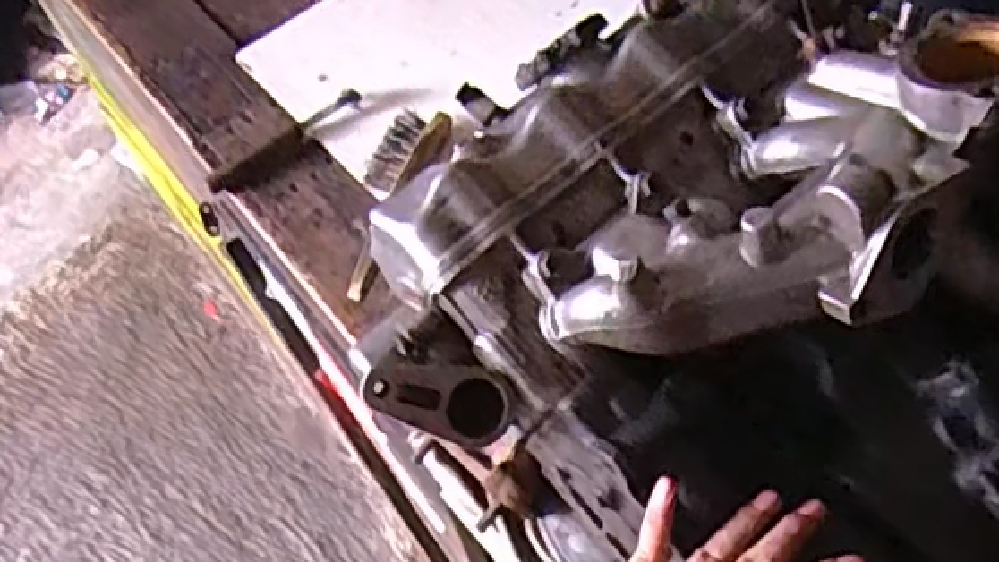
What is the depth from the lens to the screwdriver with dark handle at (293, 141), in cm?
99.0
